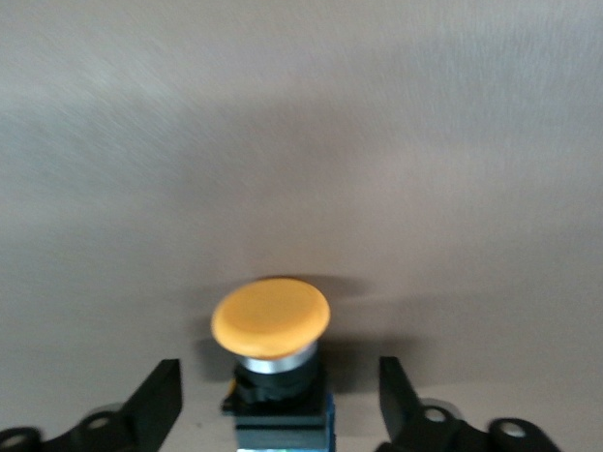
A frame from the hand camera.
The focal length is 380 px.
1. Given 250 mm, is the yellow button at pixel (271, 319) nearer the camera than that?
Yes
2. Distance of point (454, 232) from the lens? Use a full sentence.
Relative to the camera, point (454, 232) sits at a depth of 133 mm.
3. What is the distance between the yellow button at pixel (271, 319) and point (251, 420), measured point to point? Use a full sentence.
The actual distance between the yellow button at pixel (271, 319) and point (251, 420) is close to 38 mm.
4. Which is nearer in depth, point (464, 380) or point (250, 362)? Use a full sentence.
When point (464, 380) and point (250, 362) are compared by distance to the camera, the closer is point (250, 362).
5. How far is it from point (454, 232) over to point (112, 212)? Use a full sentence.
A straight line from point (454, 232) to point (112, 212) would be 126 mm long.
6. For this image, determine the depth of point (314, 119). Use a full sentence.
In this image, the depth of point (314, 119) is roughly 125 mm.
